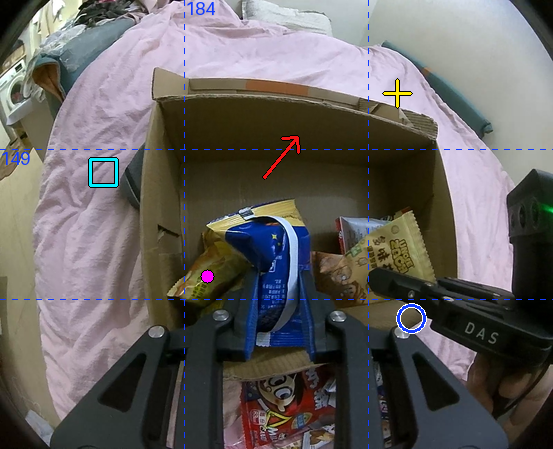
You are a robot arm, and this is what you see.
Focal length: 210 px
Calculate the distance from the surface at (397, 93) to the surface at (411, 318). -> 809mm
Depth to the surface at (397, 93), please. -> 607mm
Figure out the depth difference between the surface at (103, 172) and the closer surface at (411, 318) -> 74mm
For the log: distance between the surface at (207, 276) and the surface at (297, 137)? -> 141mm
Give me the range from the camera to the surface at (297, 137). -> 185mm
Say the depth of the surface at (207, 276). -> 141mm
